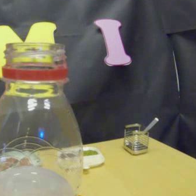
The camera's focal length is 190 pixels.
| sensor-to-small white dish located at 92,157 distance | 66.1 cm |
| distance from camera to the light wooden bench located at 173,194 | 45.8 cm |
| the surface at 163,132 camera distance | 121.4 cm |
| the surface at 139,55 distance from lens | 117.7 cm |
